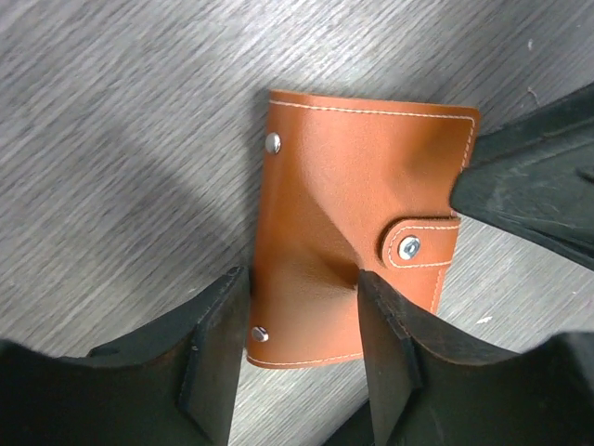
the spot at pixel (66,235) camera range: 12.5 cm
distance the spot at pixel (209,64) to the spot at pixel (32,160): 5.7 cm
farther object (the spot at pixel (281,223) | the spot at pixel (446,98)): The spot at pixel (446,98)
the spot at pixel (32,160) range from camera: 11.5 cm
